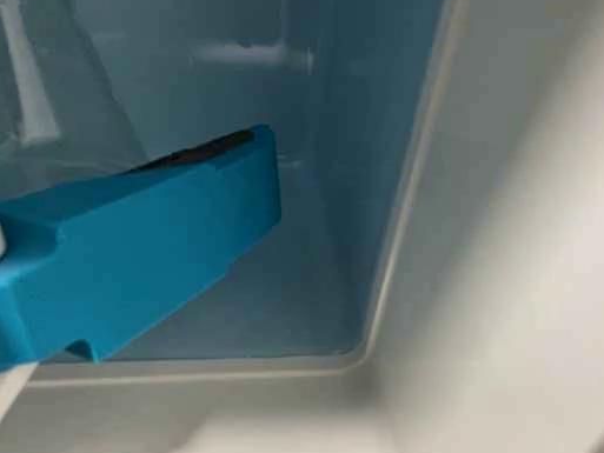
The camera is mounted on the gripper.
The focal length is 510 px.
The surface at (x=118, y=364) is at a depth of 18 centimetres.
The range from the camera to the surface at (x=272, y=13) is 25 centimetres.
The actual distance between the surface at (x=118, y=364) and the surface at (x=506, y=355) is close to 14 centimetres.
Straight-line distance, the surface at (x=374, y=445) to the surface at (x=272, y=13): 20 centimetres.
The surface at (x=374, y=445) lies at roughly 16 centimetres from the camera.
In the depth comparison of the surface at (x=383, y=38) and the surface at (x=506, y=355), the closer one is the surface at (x=506, y=355).
